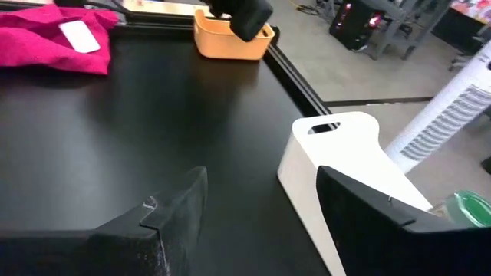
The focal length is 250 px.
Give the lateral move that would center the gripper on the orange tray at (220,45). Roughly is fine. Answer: 6 centimeters to the left
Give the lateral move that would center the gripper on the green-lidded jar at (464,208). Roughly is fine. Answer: 18 centimeters to the right
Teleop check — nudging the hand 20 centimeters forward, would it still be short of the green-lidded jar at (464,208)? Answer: No
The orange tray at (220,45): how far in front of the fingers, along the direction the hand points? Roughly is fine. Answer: 41 centimeters
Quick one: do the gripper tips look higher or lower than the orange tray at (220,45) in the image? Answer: Lower
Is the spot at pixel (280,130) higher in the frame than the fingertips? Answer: Yes
